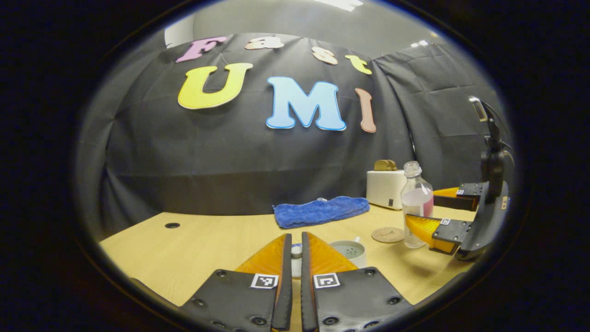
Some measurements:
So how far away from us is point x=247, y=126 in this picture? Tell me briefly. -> From the viewpoint of this photo, point x=247, y=126 is 22 inches away.
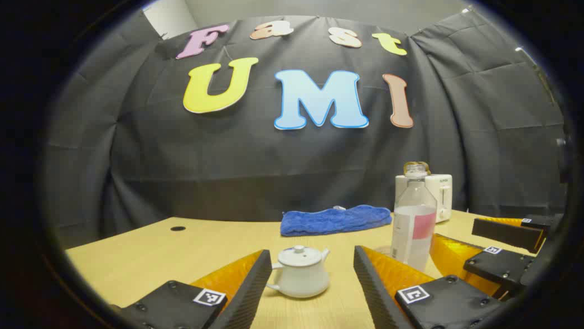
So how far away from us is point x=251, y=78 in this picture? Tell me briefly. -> From the viewpoint of this photo, point x=251, y=78 is 27 inches away.
